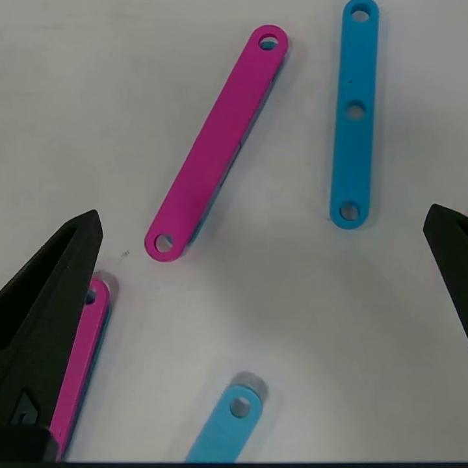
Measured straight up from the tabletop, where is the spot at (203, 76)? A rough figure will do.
Its height is 0mm.
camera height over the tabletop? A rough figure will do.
It's 211mm up.
